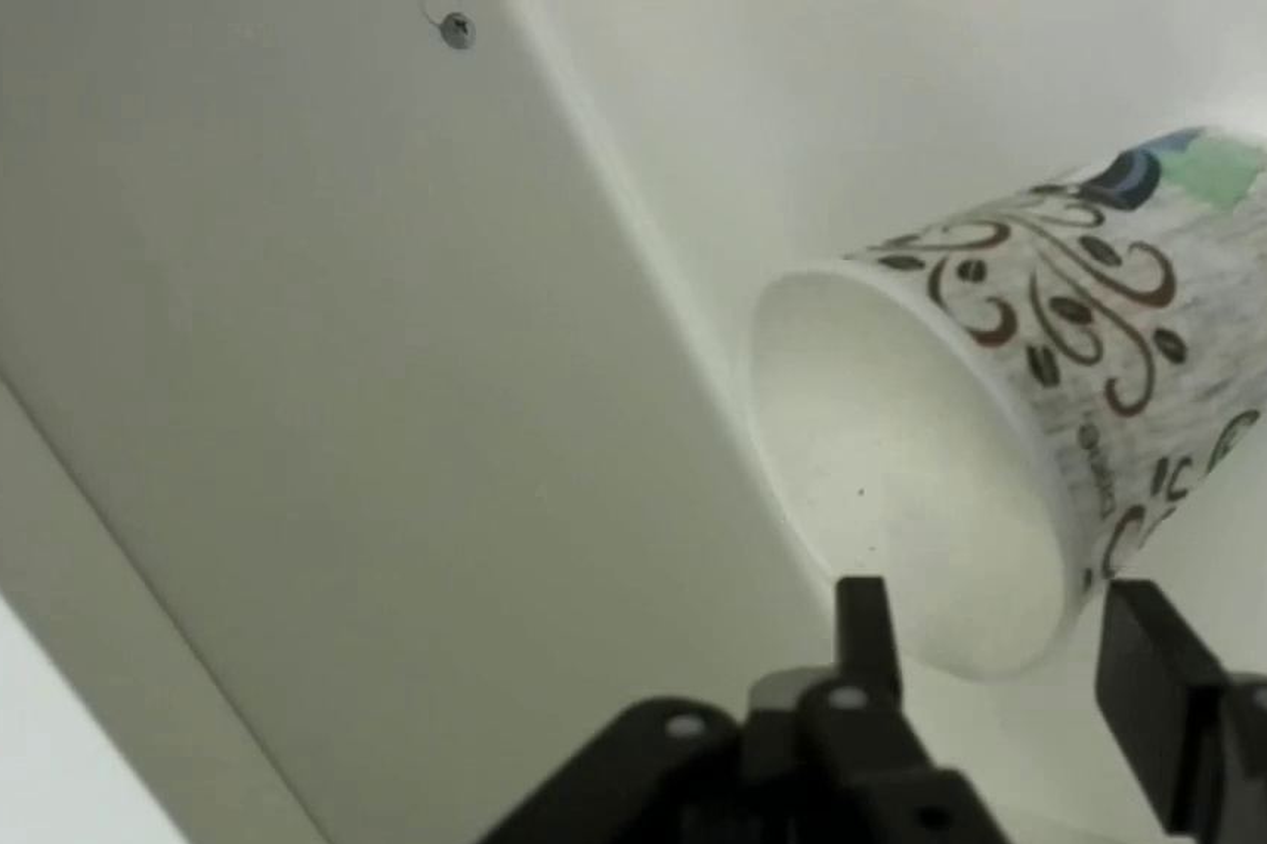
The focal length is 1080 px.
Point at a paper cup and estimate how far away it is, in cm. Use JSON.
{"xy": [1023, 364], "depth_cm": 16.9}
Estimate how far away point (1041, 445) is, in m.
0.168
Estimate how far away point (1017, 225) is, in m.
0.192
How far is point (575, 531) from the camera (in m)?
0.452
